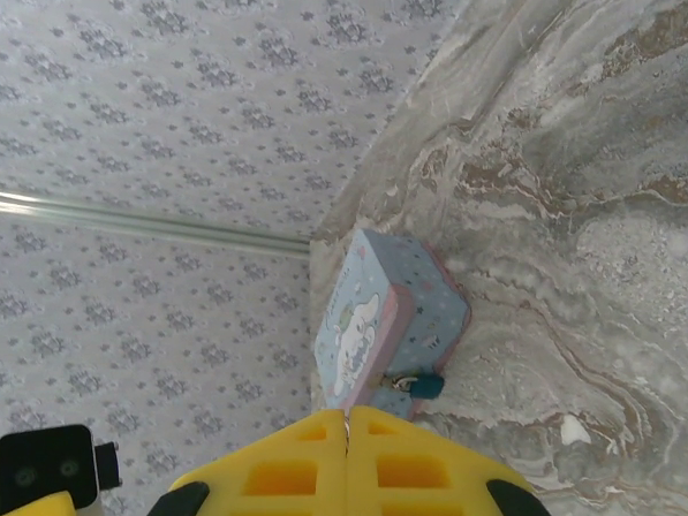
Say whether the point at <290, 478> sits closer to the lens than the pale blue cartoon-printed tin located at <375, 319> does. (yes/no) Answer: yes
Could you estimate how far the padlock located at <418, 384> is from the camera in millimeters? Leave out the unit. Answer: 408
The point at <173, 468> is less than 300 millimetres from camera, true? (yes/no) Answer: no
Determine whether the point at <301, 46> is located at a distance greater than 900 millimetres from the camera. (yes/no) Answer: no
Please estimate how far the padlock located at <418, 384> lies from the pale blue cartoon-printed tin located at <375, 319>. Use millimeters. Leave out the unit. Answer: 75
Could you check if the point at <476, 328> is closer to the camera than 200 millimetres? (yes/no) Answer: no
